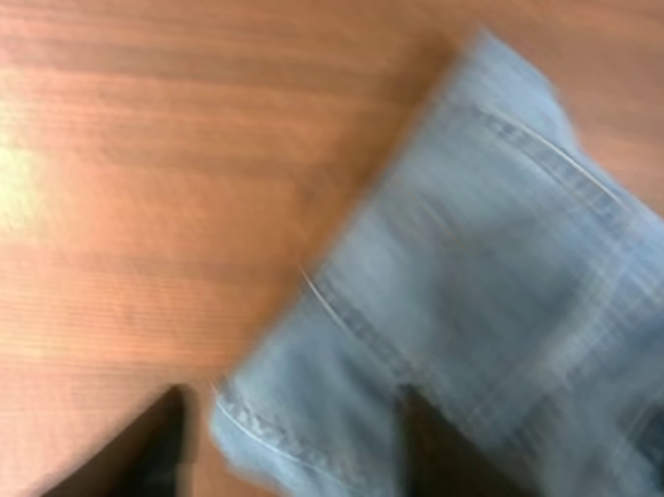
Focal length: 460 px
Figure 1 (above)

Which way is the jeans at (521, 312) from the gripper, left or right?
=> right
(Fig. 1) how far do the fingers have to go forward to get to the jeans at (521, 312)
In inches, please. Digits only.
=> 5.5
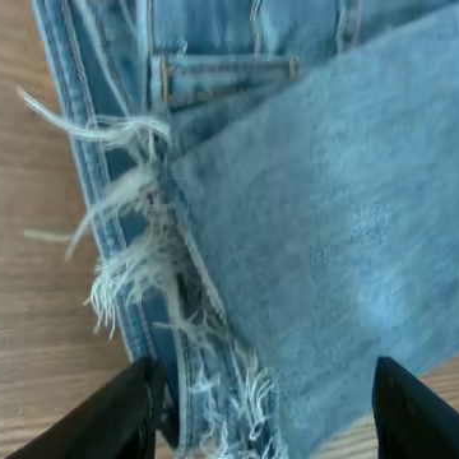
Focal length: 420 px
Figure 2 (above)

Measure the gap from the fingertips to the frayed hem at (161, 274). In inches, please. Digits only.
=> 2.7
